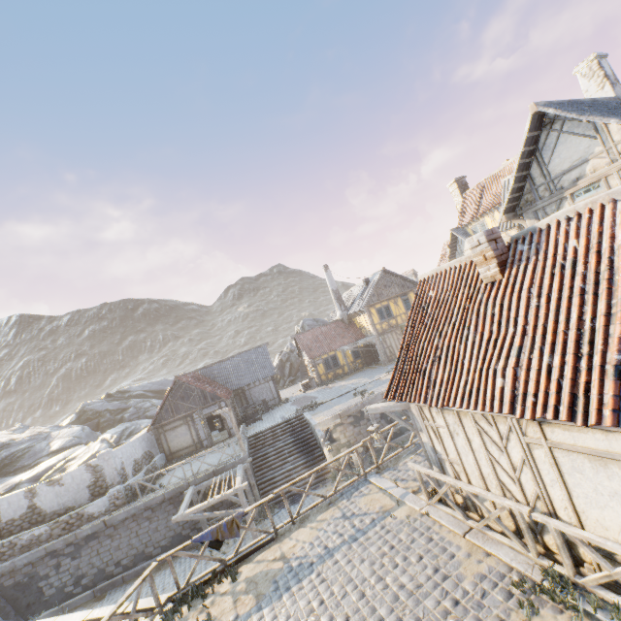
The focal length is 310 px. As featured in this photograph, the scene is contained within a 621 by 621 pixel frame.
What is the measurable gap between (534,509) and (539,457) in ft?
4.25

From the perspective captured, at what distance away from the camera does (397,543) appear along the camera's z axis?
7.59 meters

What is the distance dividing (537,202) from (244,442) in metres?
19.2

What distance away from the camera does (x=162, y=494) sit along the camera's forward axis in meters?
17.5

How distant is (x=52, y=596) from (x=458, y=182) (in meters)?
42.1

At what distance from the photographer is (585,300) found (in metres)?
5.30

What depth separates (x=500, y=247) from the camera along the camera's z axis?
7320 mm

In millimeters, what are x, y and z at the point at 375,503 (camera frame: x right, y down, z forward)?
(1999, 5878, 9477)

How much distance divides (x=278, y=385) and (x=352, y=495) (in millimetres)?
30866

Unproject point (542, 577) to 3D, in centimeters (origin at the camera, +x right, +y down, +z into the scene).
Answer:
(413, 475, 552)

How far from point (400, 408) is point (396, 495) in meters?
3.04

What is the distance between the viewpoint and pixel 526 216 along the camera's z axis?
12180 mm

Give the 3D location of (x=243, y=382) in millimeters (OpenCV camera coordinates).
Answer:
(-6417, 6879, 29547)

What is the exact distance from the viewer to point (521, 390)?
18.1 ft

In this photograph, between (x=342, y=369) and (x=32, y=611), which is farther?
(x=342, y=369)

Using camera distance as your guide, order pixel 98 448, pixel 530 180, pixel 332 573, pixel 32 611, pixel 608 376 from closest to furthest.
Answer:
pixel 608 376 → pixel 332 573 → pixel 530 180 → pixel 32 611 → pixel 98 448

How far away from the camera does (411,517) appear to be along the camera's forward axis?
8289 mm

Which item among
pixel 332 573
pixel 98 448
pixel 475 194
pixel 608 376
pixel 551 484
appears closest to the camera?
pixel 608 376

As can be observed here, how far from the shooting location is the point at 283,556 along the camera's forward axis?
866 cm

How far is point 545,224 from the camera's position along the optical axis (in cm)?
673

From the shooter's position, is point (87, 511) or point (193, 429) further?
point (193, 429)

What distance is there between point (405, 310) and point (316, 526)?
81.3 ft

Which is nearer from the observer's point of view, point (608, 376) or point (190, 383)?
point (608, 376)
